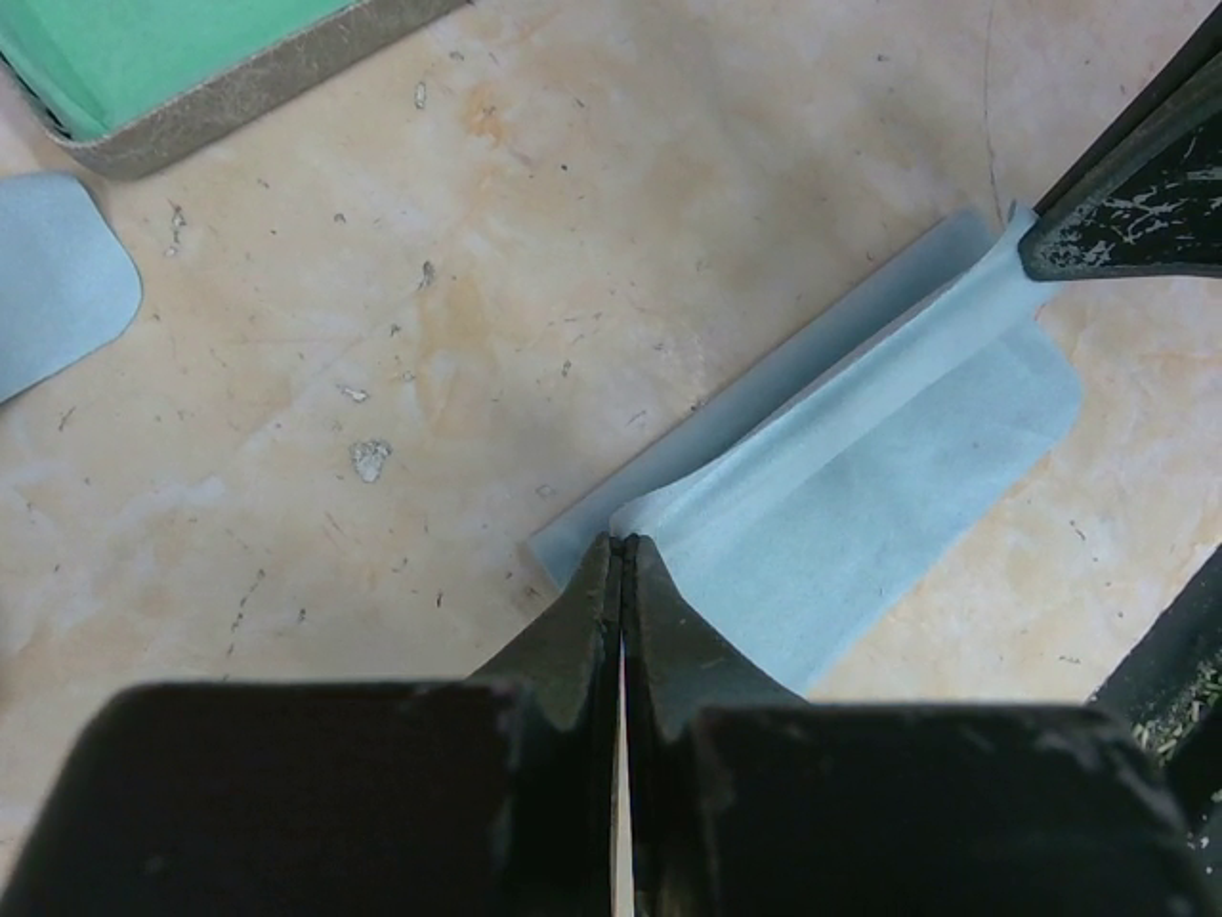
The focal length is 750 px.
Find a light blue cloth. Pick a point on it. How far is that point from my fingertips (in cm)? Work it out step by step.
Where the fingertips would meet: pixel (625, 556), depth ≈ 14.9 cm
Light blue cloth: pixel (69, 281), depth ≈ 15.3 cm
Forward = object depth - fingertip depth = 15.3 - 14.9 = 0.4 cm
Right of the fingertips ≈ -11.6 cm
Down from the fingertips ≈ -5.6 cm
Total distance = √(forward² + right² + down²) = √(0.4² + (-11.6)² + (-5.6)²) = 12.9 cm
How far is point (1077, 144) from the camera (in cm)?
20.0
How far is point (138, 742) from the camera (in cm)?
3.3
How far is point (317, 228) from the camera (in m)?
0.17
